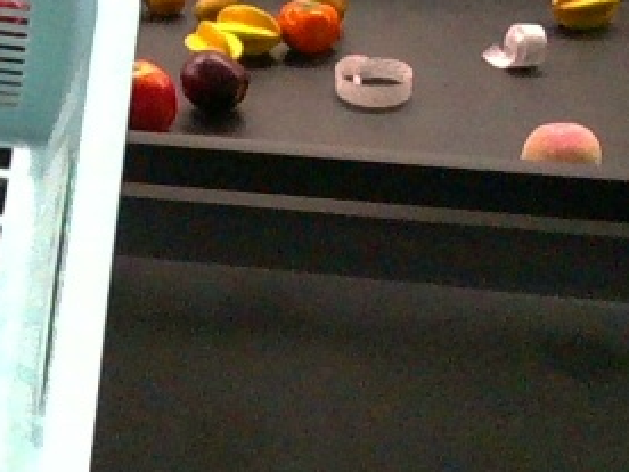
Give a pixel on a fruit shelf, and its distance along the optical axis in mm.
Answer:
[409, 103], 1144 mm

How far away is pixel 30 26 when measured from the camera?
38.4 cm

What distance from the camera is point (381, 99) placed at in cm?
114.1

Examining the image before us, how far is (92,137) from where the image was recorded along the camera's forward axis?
32.4 cm

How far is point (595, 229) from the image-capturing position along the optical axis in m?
0.81

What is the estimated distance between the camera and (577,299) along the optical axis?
82.2cm

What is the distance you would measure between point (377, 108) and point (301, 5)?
0.23 metres

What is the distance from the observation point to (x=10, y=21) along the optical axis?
0.38 m

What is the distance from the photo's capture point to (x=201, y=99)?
1.11 m

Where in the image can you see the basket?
(42, 302)

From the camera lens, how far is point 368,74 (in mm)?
1177

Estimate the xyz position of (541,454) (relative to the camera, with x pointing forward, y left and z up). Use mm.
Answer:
(683, -161, -156)

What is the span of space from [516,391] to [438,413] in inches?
2.67

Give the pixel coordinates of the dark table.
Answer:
[409, 368]

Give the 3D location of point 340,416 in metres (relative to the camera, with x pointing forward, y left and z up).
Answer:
(0.698, -0.018, -0.134)

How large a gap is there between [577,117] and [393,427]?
58.0 cm
